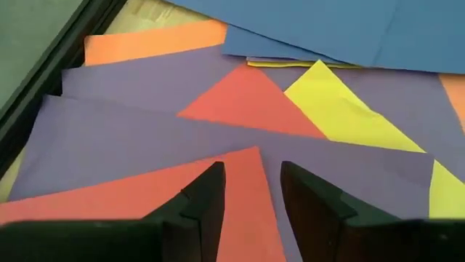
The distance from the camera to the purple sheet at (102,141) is 0.197 m.
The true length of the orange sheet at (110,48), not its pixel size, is 0.136 m.
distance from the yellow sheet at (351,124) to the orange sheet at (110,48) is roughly 0.224 m
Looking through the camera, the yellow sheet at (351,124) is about 0.176 m away.
